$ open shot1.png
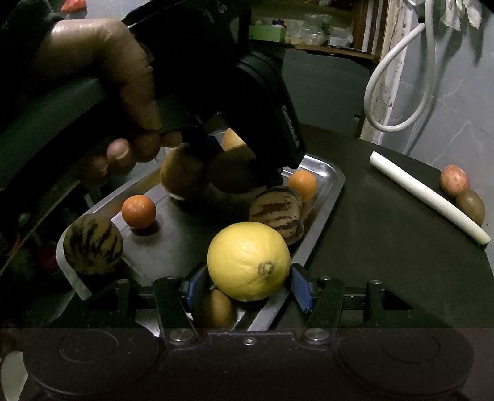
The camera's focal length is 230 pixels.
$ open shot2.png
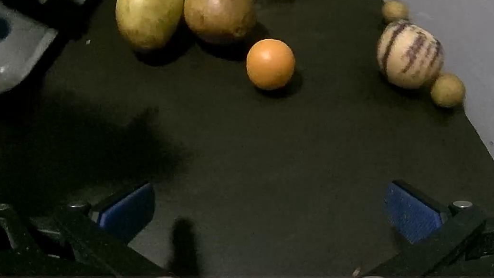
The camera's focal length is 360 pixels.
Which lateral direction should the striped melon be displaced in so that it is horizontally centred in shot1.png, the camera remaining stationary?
Right
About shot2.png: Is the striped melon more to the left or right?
Right
